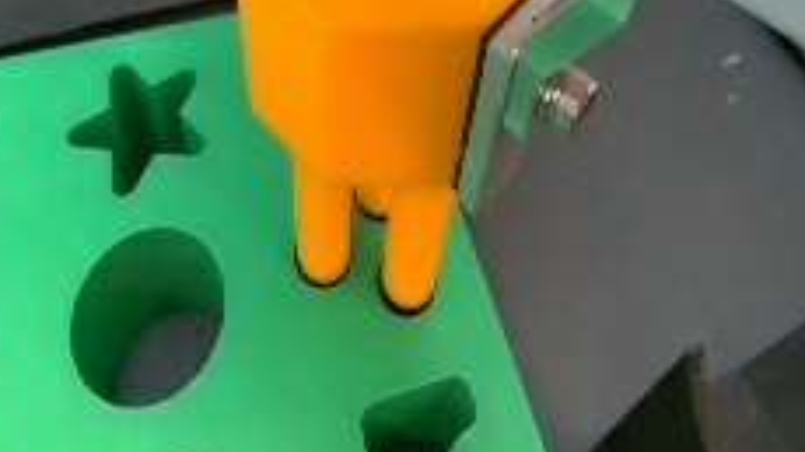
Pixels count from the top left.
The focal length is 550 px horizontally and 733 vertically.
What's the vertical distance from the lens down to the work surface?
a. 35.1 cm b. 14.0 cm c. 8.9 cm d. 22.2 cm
d
